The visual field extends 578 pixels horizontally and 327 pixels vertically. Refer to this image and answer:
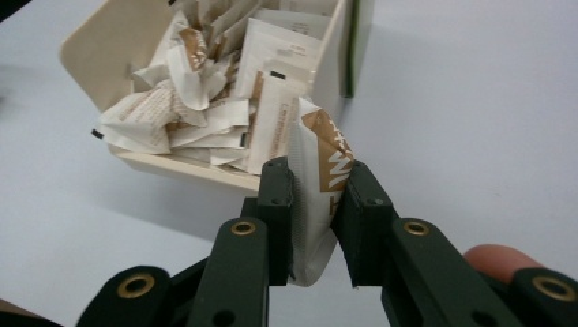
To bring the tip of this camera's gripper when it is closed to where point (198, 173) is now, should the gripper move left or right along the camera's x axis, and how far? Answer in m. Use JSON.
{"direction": "left", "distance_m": 0.059}

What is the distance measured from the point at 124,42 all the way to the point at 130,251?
0.454ft

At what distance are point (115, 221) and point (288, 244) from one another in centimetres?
19.3

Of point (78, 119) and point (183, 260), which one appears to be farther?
point (78, 119)

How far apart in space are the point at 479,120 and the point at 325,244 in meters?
0.201

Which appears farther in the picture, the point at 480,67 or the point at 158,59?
the point at 480,67

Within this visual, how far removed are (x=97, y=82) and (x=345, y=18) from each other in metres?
0.147

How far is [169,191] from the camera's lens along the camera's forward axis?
22.8cm

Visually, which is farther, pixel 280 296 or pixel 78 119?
pixel 78 119

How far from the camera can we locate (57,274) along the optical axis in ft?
0.662

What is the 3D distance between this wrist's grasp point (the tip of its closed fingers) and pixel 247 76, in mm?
107

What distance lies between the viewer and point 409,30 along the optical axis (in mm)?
300

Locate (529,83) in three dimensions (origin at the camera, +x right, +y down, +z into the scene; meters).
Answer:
(0.199, -0.066, 0.243)

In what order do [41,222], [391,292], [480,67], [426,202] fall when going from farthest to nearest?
[480,67] > [41,222] > [426,202] > [391,292]

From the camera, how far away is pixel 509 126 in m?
0.222

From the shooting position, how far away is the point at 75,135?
0.911 feet

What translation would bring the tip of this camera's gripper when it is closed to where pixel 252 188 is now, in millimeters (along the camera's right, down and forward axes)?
(-27, 7, 43)

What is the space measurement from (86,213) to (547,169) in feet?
1.096

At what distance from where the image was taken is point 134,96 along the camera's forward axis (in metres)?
0.185

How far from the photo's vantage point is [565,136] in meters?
0.211

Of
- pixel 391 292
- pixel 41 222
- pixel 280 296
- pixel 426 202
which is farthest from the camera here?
pixel 41 222

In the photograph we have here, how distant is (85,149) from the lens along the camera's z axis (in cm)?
26.6

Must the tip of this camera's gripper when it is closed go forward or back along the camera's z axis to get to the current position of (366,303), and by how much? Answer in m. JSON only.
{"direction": "forward", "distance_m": 0.056}

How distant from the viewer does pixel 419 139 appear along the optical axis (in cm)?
22.5

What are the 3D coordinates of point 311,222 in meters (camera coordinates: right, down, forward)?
(0.007, 0.018, 0.088)

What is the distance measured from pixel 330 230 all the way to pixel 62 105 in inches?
13.33

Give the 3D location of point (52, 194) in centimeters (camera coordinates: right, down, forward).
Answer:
(-19.4, 2.5, 24.2)
